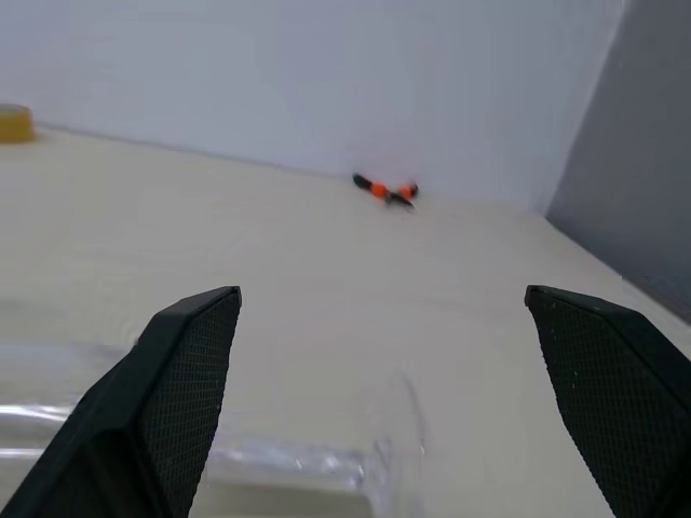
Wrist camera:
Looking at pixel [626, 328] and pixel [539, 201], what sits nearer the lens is pixel [626, 328].
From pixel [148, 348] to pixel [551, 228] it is 80cm.
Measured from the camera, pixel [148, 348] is 7cm away.
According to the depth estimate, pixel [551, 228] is 75cm from the camera.
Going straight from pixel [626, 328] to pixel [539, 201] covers 82cm.
